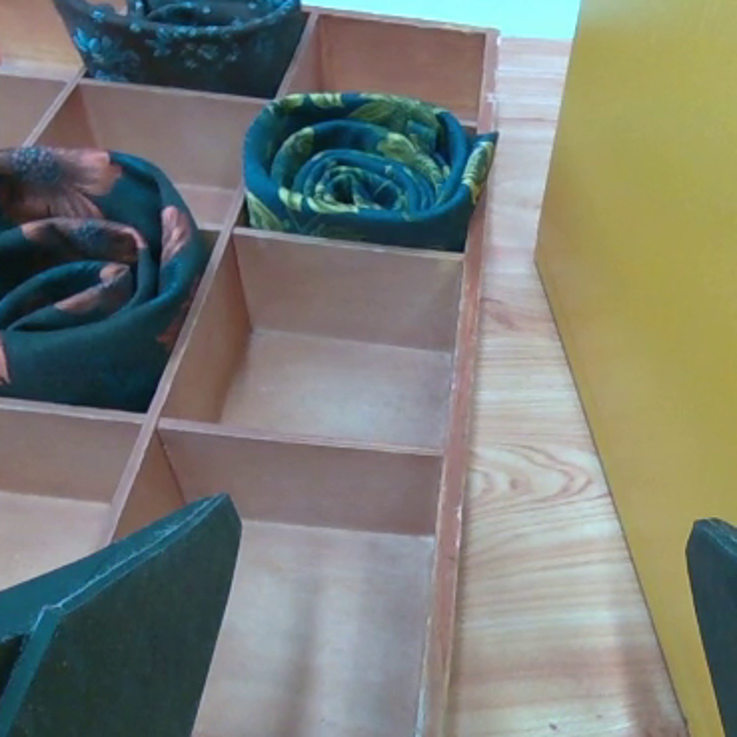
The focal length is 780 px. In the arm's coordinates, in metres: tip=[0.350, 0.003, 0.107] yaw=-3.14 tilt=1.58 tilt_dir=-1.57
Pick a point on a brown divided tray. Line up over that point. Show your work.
Brown divided tray: pixel (456, 442)
Going straight down, the gripper lands at: (449, 639)
Offset right in the picture: about -0.001 m
Offset up in the picture: about 0.059 m
Picture right, in the arm's axes = (cos(yaw), sin(yaw)) = (cos(-3.14), sin(-3.14)) = (-1.000, -0.002)
Picture up, in the arm's axes = (-sin(yaw), cos(yaw)) = (0.002, -1.000)
Move = offset right * picture right + offset up * picture up = -0.001 * (-1.000, -0.002) + 0.059 * (0.002, -1.000) = (0.001, -0.059) m
Target = tip + move = (0.350, 0.003) + (0.001, -0.059) = (0.351, -0.056) m
Distance to move = sqrt(0.001^2 + (-0.059)^2) = 0.059 m
Lined up before the move (within 0.02 m)? 0.059 >= 0.02, so no
